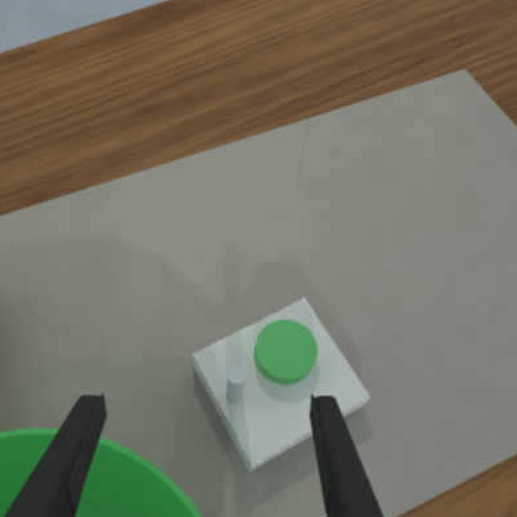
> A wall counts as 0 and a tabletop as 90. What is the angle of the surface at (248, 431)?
90 deg.
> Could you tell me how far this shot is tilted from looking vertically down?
30 deg.
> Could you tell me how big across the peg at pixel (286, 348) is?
3.3 centimetres.
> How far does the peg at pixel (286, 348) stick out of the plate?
1.2 centimetres.
